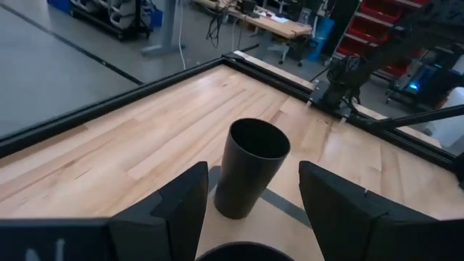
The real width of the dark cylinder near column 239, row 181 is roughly 6.4 centimetres.
